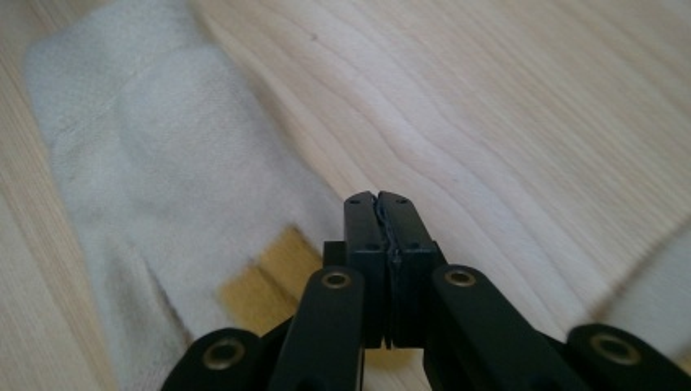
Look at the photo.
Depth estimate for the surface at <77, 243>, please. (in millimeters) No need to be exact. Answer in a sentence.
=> It's about 145 millimeters away.
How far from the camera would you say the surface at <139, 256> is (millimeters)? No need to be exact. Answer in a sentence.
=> That's 133 millimeters.
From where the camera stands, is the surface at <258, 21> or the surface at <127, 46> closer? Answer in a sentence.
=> That's the surface at <127, 46>.
